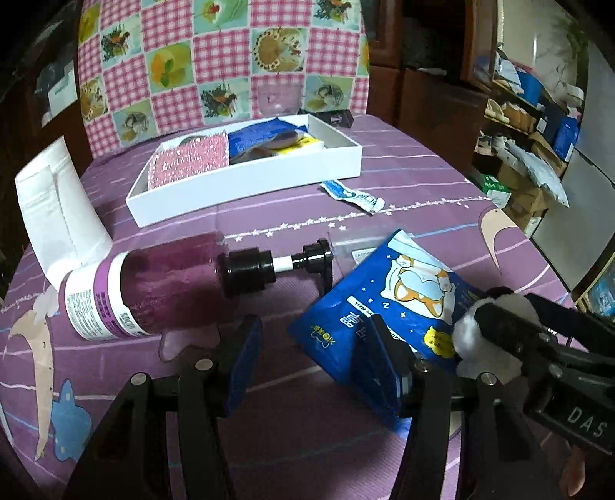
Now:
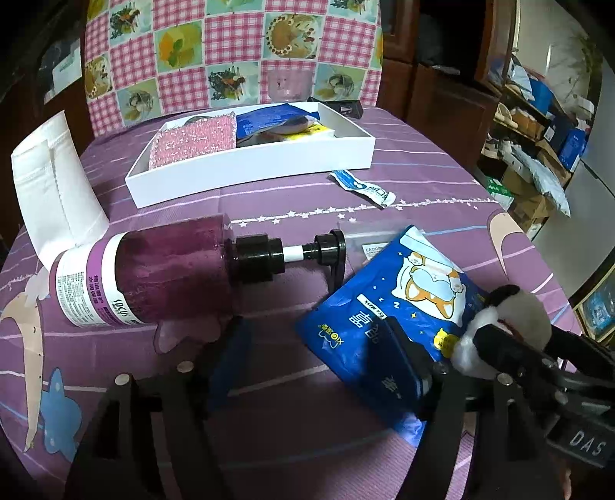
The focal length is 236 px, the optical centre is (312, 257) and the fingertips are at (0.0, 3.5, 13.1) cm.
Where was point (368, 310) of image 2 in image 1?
[358, 311]
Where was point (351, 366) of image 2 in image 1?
[343, 365]
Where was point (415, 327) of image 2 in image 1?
[405, 327]
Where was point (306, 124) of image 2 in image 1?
[296, 137]
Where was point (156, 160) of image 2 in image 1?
[154, 181]
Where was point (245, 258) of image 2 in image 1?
[238, 271]
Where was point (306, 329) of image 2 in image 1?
[299, 331]
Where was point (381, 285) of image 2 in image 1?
[370, 287]
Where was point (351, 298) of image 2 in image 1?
[341, 300]
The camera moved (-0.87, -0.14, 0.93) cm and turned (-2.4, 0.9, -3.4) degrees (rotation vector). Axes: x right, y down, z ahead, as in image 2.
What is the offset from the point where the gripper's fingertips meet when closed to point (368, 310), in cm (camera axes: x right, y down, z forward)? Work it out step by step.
Match in image 1: (358, 311)
Lens distortion: too large to triangulate
Depth ≈ 13.1 cm
Right of the camera = (x - centre x) * depth / focal length = (368 - 312) * 13.1 / 236 = 3.1 cm
Down from the camera = (y - centre y) * depth / focal length = (310 - 257) * 13.1 / 236 = 2.9 cm
From the fingertips = (right, down, depth) - fingertips = (3.1, 2.9, 13.1) - (0.0, 3.5, 13.1) = (3.1, -0.6, 0.0) cm
Would the fingertips close on that exact spot? maybe
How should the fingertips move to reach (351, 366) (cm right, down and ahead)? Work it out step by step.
Match in image 1: (343, 365)
Lens distortion: too large to triangulate
Depth ≈ 11.3 cm
Right of the camera ≈ 2.0 cm
Down from the camera ≈ 5.7 cm
From the fingertips = (right, down, depth) - fingertips = (2.0, 5.7, 11.3) - (0.0, 3.5, 13.1) = (2.0, 2.2, -1.8) cm
Would the fingertips close on that exact spot? maybe
